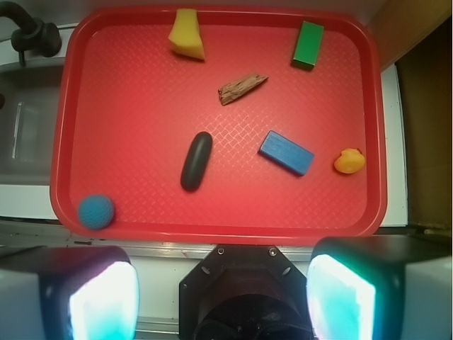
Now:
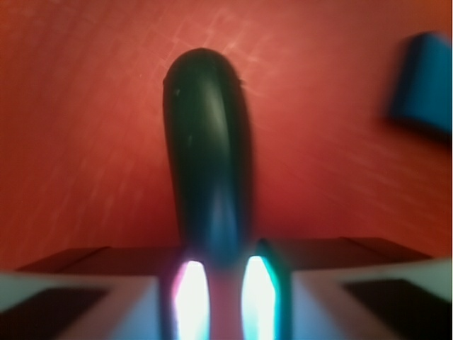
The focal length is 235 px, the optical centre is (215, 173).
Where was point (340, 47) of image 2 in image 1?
[251, 125]
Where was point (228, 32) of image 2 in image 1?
[218, 113]
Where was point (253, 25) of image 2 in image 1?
[226, 112]
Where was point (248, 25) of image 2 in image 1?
[224, 112]
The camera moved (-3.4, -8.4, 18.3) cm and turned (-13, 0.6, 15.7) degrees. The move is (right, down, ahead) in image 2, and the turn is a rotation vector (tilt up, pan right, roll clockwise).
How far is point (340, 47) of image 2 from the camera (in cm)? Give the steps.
Same point in image 1: (251, 125)
Lens distortion: too large to triangulate
Estimated depth ~ 8.8 cm
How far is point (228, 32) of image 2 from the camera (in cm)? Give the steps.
Same point in image 1: (218, 113)
Lens distortion: small
With the camera's turn undone = (218, 113) rotated by (13, -0.6, -15.7) degrees = (190, 54)
Parallax in x = 190 - 228 = -38 px
Pixels from centre = 190 - 215 = -25 px
Depth = (focal length * move right - pixels from centre * move ahead) / parallax = (235 * (-3.4) - (-25) * 18.3) / (-38) = (-799 - (-457.5)) / (-38) = -341.5 / (-38) = 9.0 cm
